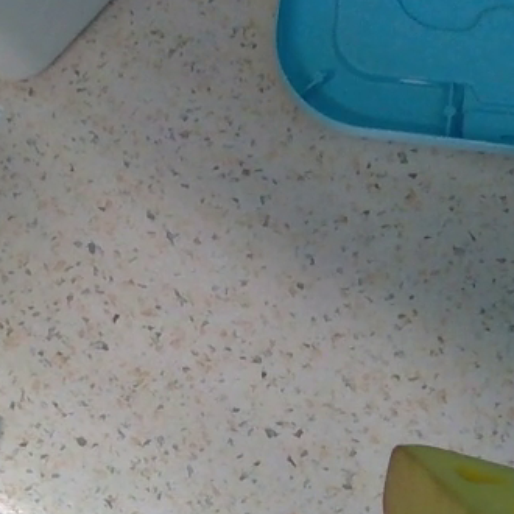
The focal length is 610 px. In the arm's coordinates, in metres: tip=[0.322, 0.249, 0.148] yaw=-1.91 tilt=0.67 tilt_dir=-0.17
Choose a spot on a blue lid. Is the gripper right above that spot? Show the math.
Blue lid: pixel (469, 7)
Going straight down, the gripper lands at: (226, 416)
Gap right in the image ≈ 0.096 m
Gap up in the image ≈ 0.149 m
Image right, in the arm's axes = (cos(yaw), sin(yaw)) = (cos(-1.91), sin(-1.91)) = (-0.333, -0.943)
Image up, in the arm's axes = (-sin(yaw), cos(yaw)) = (0.943, -0.333)
Move = gap right × image right + gap up × image up = 0.096 × (-0.333, -0.943) + 0.149 × (0.943, -0.333) = (0.109, -0.140) m
Target = tip + move = (0.322, 0.249) + (0.109, -0.140) = (0.431, 0.109) m
Distance to move = √(0.109² + (-0.140)²) = 0.177 m
Lined up (within 0.02 m)? 0.177 ≥ 0.02, so no
